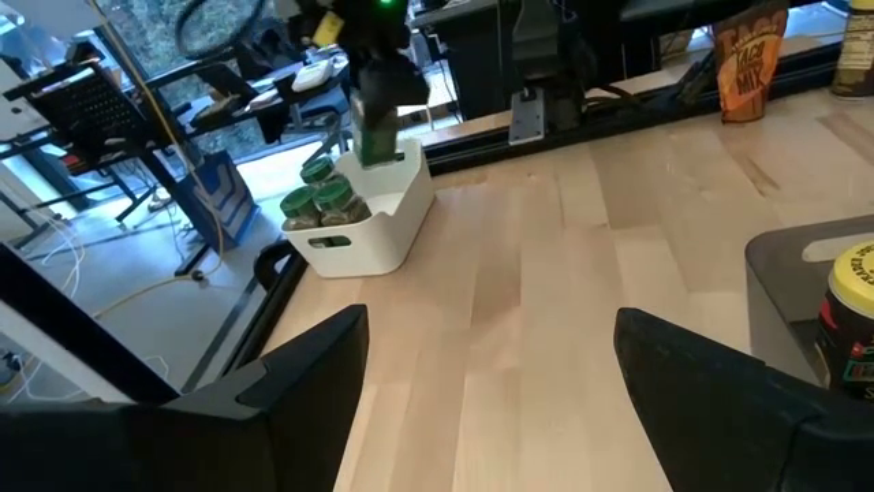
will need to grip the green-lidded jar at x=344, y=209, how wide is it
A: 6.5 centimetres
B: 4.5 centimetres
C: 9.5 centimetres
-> B
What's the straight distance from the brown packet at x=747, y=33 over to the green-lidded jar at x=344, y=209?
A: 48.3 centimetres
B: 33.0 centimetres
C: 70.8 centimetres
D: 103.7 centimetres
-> A
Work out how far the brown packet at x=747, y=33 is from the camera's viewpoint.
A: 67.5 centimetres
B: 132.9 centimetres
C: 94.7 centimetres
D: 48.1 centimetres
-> D
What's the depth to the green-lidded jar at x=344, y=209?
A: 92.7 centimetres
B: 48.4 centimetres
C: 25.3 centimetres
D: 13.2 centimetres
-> B
